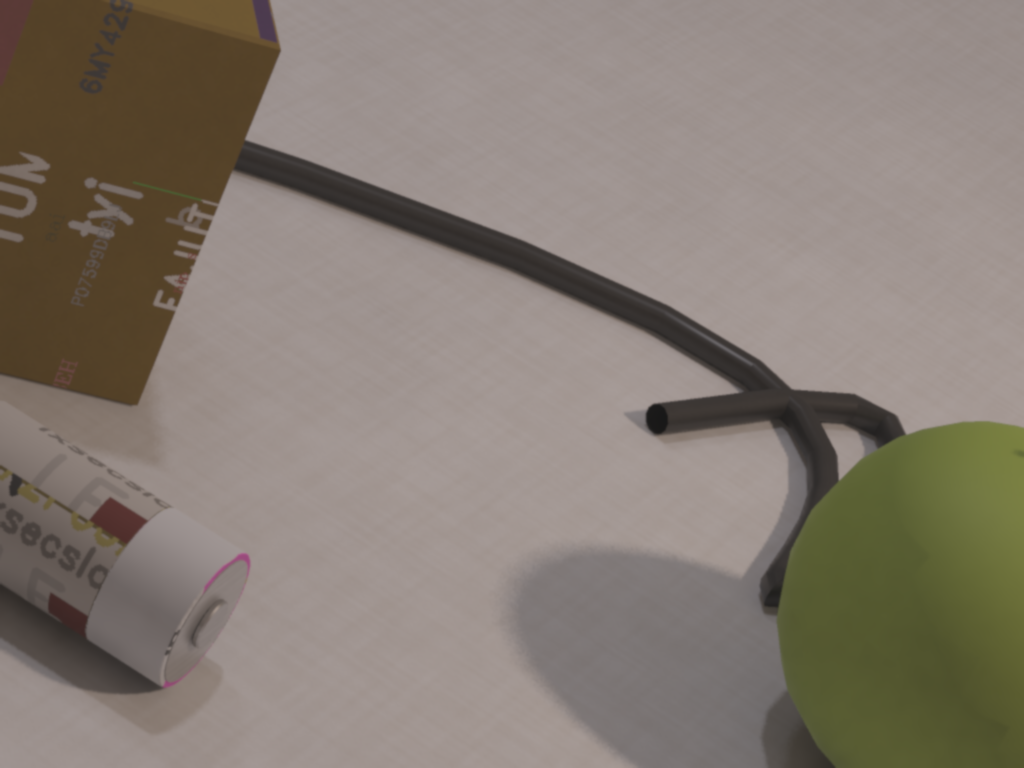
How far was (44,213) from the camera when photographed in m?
0.687

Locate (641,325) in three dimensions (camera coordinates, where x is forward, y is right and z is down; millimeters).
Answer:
(816, 27, -12)

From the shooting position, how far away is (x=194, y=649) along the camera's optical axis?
2.106ft

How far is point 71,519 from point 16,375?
7.8cm

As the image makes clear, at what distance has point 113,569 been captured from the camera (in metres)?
0.630

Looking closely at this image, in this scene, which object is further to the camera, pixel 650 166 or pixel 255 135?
pixel 650 166

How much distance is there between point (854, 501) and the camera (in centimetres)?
67.8

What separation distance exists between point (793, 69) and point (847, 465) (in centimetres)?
19.0

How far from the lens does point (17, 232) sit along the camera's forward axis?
2.257 feet

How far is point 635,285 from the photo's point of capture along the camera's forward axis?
83.2 centimetres

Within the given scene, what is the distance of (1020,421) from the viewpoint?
0.849 m

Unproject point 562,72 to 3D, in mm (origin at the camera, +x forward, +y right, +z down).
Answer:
(910, 12, -73)

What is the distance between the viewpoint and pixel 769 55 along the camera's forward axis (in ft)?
3.172

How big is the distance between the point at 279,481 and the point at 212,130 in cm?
6.9

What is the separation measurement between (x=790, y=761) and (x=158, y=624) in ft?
0.429

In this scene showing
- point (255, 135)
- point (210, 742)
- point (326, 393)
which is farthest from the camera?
point (255, 135)

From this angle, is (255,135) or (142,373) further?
(255,135)

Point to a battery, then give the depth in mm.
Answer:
(110, 554), 630 mm
